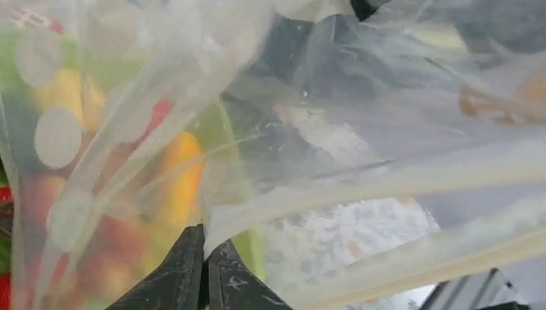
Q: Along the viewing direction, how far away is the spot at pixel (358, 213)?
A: 68.3 centimetres.
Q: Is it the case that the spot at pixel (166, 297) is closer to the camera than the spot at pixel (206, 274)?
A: Yes.
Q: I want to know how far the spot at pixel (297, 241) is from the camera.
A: 57.8 centimetres.
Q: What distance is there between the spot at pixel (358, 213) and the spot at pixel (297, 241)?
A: 13.9 centimetres.
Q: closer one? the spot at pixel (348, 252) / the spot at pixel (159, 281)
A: The spot at pixel (159, 281).
